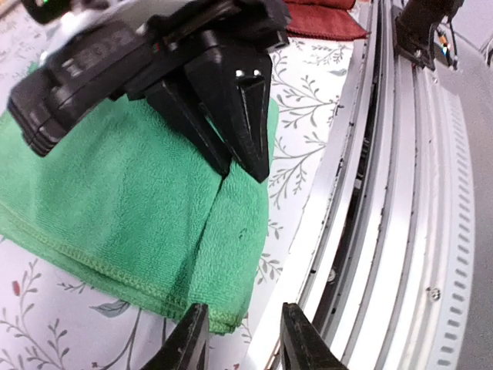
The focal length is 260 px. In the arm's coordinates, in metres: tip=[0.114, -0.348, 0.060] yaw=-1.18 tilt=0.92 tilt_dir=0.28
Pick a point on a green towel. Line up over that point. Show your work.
Green towel: at (124, 207)
Going straight down, the gripper lands at: (238, 312)
Offset right in the picture ≈ -0.066 m
Offset up in the picture ≈ 0.054 m
Picture right, in the arm's axes = (cos(yaw), sin(yaw)) = (cos(-1.18), sin(-1.18)) = (0.381, -0.925)
Picture up, in the arm's axes = (-sin(yaw), cos(yaw)) = (0.925, 0.381)
Move = offset right × picture right + offset up × picture up = -0.066 × (0.381, -0.925) + 0.054 × (0.925, 0.381) = (0.025, 0.082) m
Target = tip + move = (0.114, -0.348) + (0.025, 0.082) = (0.139, -0.266) m
Distance to move = √(0.025² + 0.082²) = 0.086 m
Lined up to begin with (within 0.02 m)? 0.086 ≥ 0.02, so no
